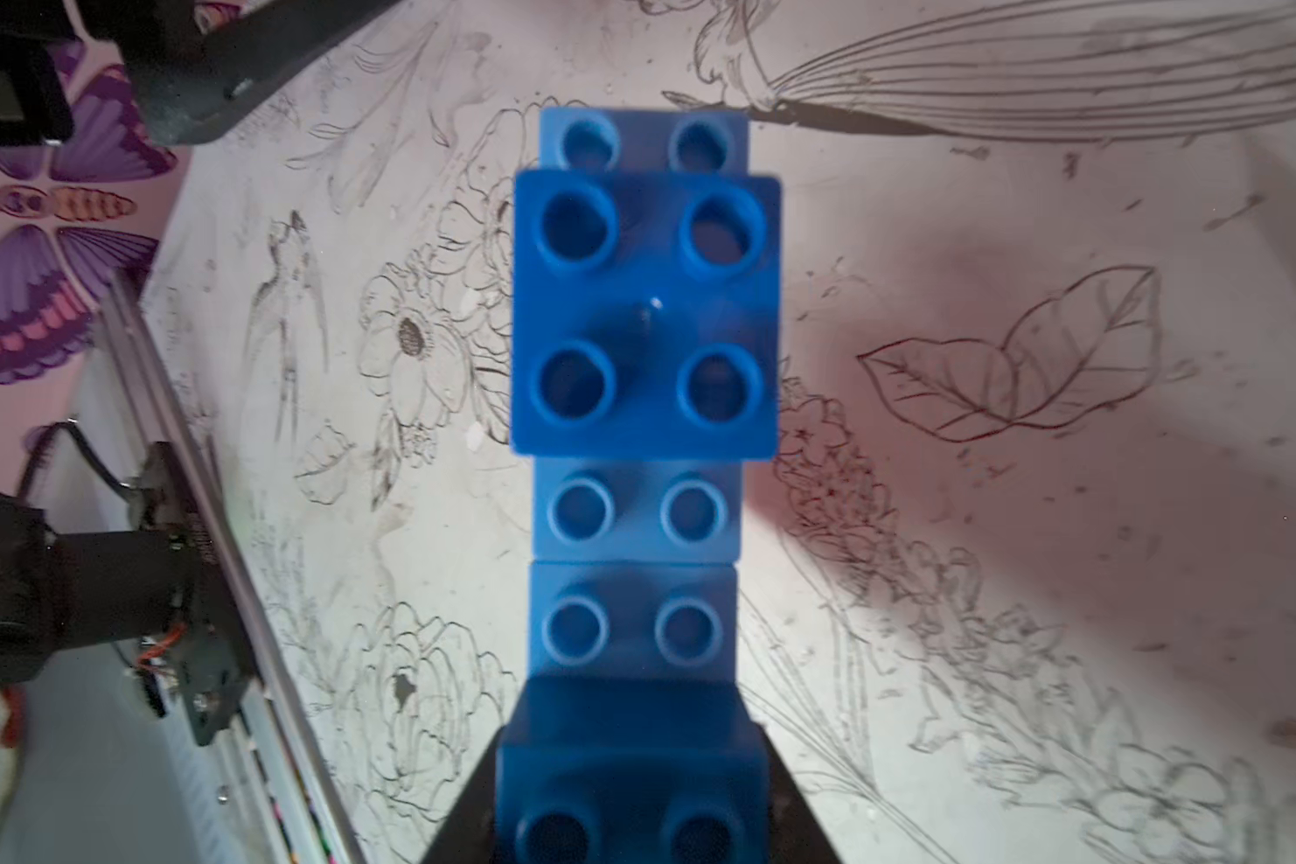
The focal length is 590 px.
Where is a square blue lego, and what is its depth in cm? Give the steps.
Pixel: (644, 256)
Edges: (514, 312), (778, 317)
Size in pixels = √((778 - 514)² + (317 - 312)²) = 264 px
Real size ≈ 3.3 cm
Distance from the camera = focal length × real size / size in pixels = 590 × 3.3 / 264 = 7.4 cm
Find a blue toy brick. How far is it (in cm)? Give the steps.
Pixel: (609, 508)
Edges: (533, 509), (740, 513)
Size in pixels = √((740 - 533)² + (513 - 509)²) = 207 px
Real size ≈ 2.9 cm
Distance from the camera = focal length × real size / size in pixels = 590 × 2.9 / 207 = 8.3 cm
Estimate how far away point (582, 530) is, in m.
0.08
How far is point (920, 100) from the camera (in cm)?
16.6
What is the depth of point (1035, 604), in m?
0.14
